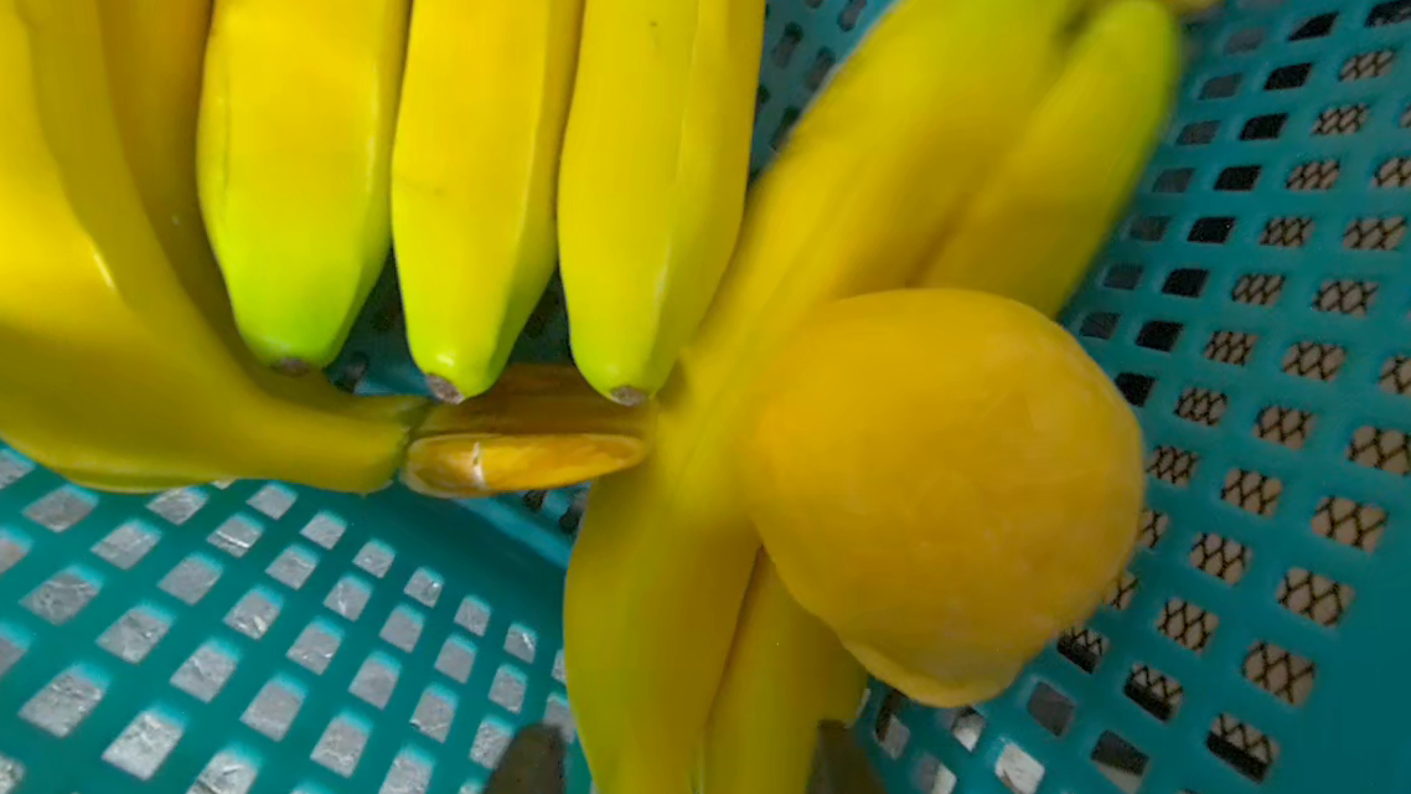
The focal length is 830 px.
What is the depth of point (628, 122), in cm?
13.9
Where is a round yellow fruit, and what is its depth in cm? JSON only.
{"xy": [946, 485], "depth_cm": 10.9}
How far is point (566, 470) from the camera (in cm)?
13.6
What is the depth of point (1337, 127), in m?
0.143
